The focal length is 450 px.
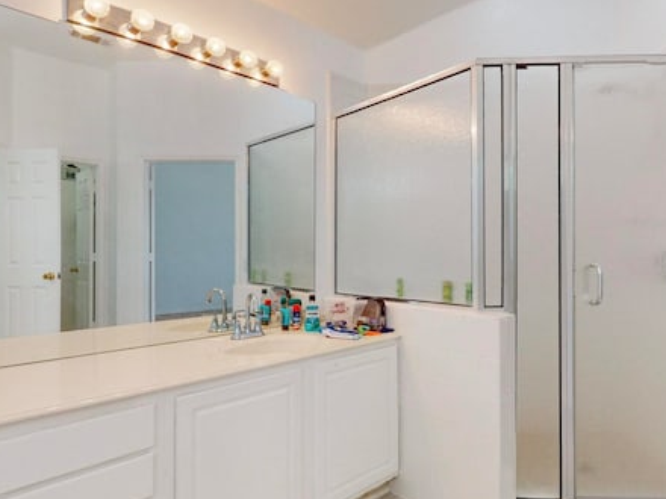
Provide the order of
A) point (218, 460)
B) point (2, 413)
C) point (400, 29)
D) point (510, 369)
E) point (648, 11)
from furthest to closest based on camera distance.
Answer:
1. point (400, 29)
2. point (648, 11)
3. point (510, 369)
4. point (218, 460)
5. point (2, 413)

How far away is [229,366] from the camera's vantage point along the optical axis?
1655 mm

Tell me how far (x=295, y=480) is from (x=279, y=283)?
42.4 inches

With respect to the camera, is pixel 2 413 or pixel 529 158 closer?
pixel 2 413

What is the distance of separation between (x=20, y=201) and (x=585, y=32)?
2.96m

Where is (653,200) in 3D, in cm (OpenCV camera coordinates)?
(139, -21, 191)

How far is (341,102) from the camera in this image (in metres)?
2.83

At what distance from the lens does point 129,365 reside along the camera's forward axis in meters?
1.68

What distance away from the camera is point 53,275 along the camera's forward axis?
1743 millimetres

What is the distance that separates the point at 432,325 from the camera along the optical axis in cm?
213

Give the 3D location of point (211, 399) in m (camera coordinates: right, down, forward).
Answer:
(-0.41, 0.51, 1.55)

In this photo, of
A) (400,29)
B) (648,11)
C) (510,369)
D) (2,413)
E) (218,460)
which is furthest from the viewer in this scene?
(400,29)

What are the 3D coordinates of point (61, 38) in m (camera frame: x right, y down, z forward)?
(-1.04, -0.81, 1.77)

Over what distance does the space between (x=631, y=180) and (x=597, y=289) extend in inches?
19.6

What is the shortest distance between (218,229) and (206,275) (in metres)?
0.24

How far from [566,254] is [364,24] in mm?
1792

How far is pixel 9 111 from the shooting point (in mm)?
1644

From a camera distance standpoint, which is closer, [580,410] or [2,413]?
[2,413]

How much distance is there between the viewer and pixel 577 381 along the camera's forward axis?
1.96m

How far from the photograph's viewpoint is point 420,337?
7.16 ft

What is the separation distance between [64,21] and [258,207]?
1133 mm

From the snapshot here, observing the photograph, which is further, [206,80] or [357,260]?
[357,260]

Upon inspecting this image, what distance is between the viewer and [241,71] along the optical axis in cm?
232
